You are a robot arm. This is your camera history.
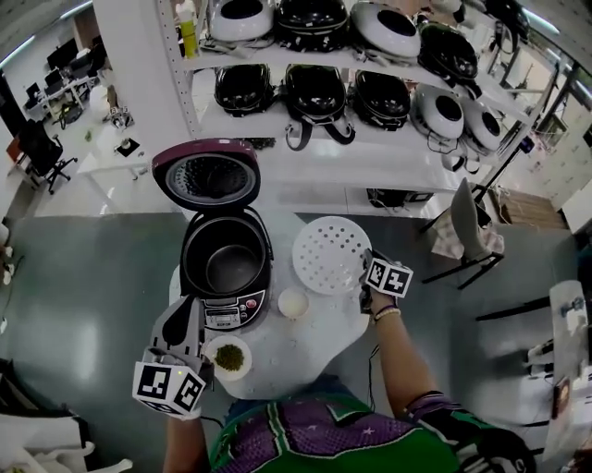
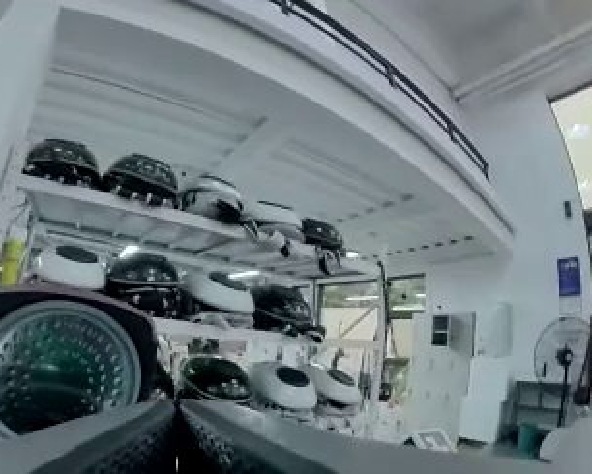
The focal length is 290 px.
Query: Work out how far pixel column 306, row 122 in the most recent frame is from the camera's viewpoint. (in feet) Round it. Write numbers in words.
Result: Six feet
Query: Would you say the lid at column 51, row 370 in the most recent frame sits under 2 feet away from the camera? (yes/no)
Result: Yes
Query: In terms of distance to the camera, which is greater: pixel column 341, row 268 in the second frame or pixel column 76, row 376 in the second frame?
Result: Pixel column 341, row 268 in the second frame
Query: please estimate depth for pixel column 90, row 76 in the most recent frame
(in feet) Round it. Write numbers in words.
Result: Five feet
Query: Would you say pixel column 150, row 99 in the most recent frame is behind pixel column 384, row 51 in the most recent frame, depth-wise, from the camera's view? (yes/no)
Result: No
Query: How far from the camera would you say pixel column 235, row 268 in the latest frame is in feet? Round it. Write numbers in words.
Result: Six feet
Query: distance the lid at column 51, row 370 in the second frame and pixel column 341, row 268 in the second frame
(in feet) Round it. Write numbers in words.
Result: Five feet
